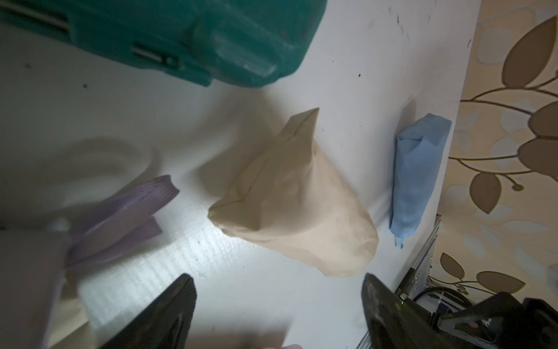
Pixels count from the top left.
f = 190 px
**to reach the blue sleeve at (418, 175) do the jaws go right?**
yes

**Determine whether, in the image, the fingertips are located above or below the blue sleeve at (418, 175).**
below

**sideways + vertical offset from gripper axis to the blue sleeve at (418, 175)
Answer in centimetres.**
right: 18.1 cm, down: 2.7 cm

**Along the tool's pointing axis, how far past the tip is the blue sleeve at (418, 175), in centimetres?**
16.0 cm

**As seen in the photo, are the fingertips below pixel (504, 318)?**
no

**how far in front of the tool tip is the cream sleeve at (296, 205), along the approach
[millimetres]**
18 mm

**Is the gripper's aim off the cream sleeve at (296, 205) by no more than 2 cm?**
no

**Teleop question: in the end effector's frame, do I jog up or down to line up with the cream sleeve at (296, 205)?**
up

